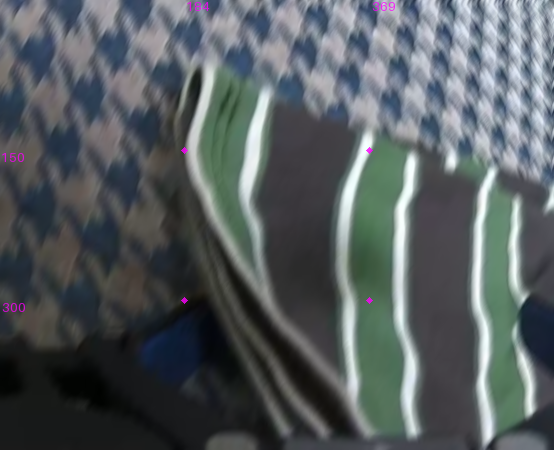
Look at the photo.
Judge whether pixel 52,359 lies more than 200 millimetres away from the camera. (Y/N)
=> N
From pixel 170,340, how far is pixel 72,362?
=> 33 millimetres
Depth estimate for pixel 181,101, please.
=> 162 millimetres
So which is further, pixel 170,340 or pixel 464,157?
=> pixel 464,157
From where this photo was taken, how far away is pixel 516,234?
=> 234 millimetres
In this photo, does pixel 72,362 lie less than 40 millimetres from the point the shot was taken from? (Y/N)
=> N
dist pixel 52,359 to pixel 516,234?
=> 227 millimetres
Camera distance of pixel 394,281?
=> 192 millimetres
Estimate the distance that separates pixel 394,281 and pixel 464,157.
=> 80 millimetres
